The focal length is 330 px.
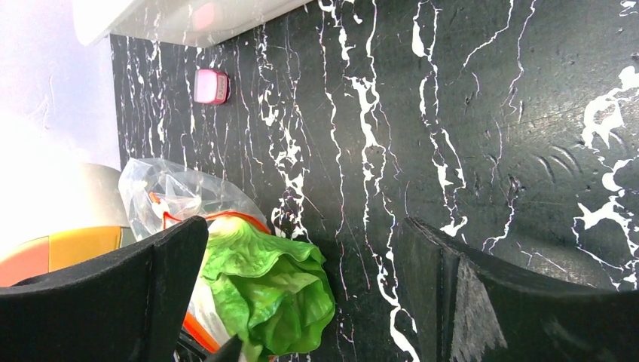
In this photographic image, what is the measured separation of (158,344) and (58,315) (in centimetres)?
4.7

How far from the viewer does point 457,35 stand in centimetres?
22.0

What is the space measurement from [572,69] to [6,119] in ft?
2.992

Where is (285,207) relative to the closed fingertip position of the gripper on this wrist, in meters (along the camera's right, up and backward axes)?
(-0.028, -0.007, -0.206)

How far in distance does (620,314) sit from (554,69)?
185mm

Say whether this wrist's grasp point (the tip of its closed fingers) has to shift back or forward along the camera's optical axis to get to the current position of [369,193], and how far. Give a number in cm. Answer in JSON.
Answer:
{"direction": "forward", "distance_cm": 12.8}

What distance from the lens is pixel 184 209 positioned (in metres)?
0.308

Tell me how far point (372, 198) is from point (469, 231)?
0.081 meters

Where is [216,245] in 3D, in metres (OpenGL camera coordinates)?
(-0.090, -0.053, -0.286)

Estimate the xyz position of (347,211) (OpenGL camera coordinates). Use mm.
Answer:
(25, -25, -296)

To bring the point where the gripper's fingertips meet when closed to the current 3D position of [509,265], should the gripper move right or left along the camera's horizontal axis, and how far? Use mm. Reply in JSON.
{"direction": "right", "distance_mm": 59}

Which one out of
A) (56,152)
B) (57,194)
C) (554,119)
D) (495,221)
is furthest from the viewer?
(56,152)

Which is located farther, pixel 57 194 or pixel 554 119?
pixel 57 194

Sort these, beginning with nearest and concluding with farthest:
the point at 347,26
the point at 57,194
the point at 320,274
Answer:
the point at 347,26 → the point at 320,274 → the point at 57,194

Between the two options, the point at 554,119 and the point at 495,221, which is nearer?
the point at 554,119

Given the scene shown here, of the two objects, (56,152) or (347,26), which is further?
(56,152)

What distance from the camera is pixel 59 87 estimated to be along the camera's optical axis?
0.715 meters

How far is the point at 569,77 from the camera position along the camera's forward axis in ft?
0.590

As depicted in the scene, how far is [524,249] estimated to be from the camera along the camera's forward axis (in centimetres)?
20.0

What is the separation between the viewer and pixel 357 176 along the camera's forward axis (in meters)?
0.286

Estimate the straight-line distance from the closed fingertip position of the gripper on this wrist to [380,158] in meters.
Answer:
0.138

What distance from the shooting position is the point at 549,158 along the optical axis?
188 mm

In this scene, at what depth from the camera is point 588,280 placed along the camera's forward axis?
0.179 metres

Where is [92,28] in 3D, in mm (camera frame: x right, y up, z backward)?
(-224, 153, -317)

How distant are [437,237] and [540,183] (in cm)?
12.1

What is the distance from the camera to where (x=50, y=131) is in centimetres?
70.3

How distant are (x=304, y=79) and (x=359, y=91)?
0.071 m
